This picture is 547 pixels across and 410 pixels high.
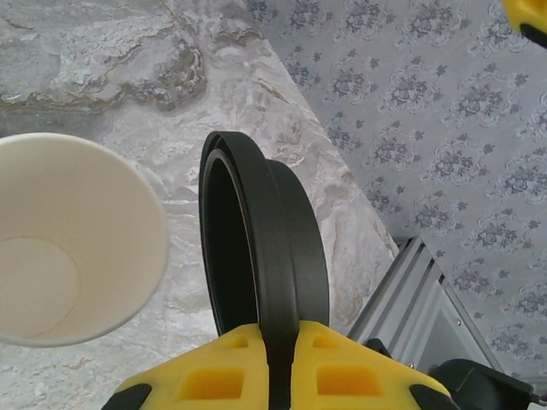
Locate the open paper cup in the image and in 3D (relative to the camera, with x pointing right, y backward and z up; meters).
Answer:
[53,241], at (-0.142, -0.236, -0.024)

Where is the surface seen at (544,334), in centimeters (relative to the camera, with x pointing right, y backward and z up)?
(39.1, -52.2, -18.7)

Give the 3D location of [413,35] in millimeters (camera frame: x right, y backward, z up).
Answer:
(175, -459, 213)

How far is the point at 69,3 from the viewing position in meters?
0.317

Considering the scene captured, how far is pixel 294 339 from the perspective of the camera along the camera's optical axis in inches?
3.19

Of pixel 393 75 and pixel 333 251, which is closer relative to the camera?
pixel 333 251

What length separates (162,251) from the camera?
0.551 ft

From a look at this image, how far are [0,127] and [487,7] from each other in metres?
0.482

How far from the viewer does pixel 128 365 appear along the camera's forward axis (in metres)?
0.242

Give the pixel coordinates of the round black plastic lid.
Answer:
(267, 232)

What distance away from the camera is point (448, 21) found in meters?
0.432

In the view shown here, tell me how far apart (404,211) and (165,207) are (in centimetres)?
39.0

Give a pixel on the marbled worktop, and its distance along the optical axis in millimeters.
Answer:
(110,39), 330 millimeters

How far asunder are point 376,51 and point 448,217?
10.01 inches

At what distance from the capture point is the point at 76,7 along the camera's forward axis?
1.050 ft

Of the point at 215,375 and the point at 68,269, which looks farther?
the point at 68,269

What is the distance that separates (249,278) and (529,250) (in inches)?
19.31

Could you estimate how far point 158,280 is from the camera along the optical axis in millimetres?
161

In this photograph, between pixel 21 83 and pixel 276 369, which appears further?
pixel 21 83

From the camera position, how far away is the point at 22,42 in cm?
27.8
